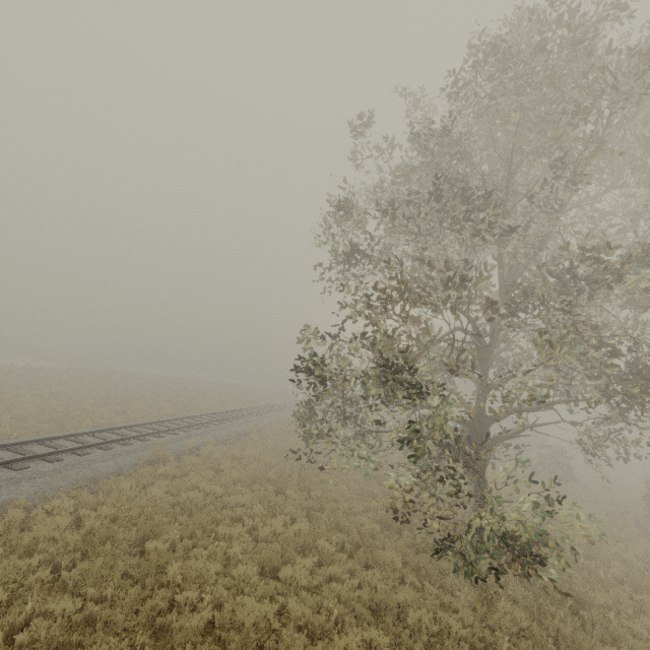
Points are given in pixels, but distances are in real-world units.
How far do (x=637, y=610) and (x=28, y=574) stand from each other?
15762mm

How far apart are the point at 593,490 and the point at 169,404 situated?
33078 millimetres

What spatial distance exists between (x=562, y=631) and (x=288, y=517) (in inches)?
292

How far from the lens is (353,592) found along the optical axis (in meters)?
7.44

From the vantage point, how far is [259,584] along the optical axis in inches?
278

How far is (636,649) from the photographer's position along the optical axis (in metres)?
7.35

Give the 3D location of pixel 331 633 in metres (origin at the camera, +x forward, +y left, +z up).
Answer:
(6.70, -0.14, -6.36)

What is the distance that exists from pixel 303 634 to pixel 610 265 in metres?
9.76

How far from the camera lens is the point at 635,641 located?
7.23 meters

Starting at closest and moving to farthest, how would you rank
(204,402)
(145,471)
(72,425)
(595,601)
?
(595,601) < (145,471) < (72,425) < (204,402)

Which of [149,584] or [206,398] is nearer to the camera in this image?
[149,584]

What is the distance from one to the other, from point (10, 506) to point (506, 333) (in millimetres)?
16393

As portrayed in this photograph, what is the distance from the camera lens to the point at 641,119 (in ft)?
32.5

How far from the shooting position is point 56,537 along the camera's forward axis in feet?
24.3

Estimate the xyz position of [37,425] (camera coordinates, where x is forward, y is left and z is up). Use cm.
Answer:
(1520, 1346, -468)

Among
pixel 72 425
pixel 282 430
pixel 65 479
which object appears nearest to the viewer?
pixel 65 479

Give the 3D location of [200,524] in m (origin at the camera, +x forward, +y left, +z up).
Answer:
(9.17, 3.51, -5.63)

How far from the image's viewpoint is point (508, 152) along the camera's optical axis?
10219 mm

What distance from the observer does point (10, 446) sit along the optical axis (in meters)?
11.5

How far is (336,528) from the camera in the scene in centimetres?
1096

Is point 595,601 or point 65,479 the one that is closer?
point 595,601

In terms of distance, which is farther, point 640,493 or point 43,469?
point 640,493
